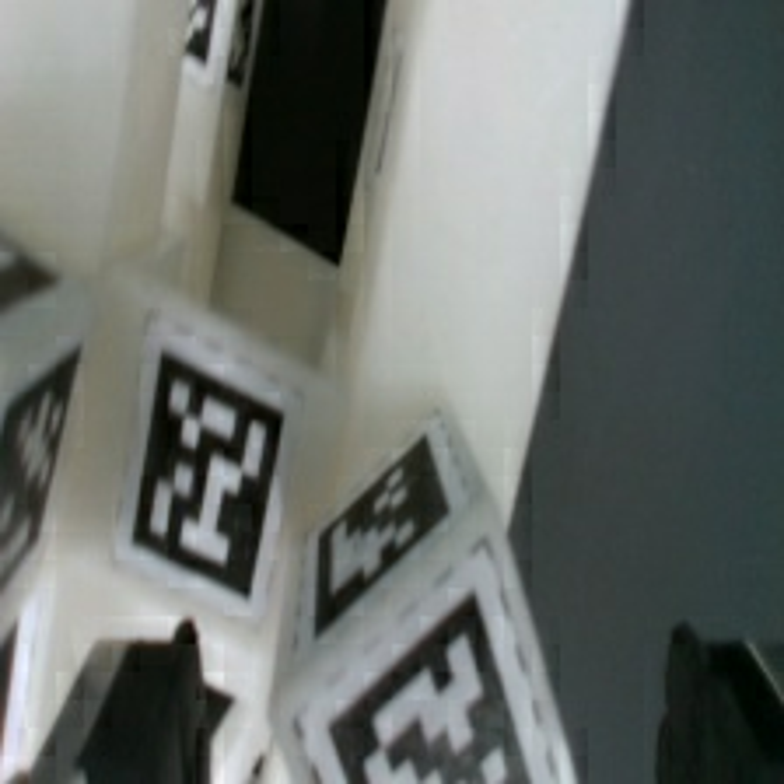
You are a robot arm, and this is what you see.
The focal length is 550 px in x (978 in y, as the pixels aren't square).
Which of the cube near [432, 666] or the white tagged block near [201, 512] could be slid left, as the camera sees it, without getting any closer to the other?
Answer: The white tagged block.
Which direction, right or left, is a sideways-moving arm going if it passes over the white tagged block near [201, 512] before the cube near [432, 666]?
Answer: Right.
